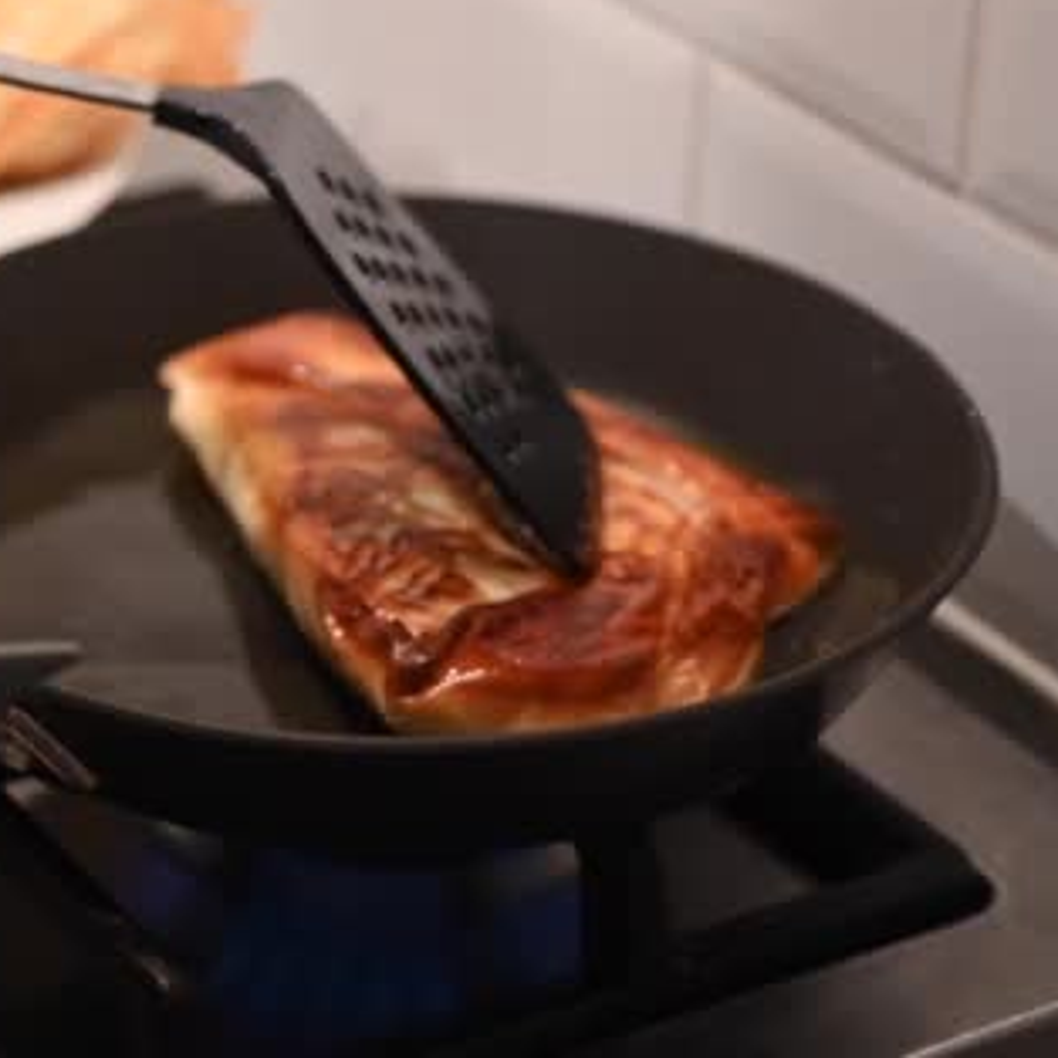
**Question:** Depth reading at the golden brown pastry seen at (447, 559)?
**Answer:** Roughly 1016 millimeters.

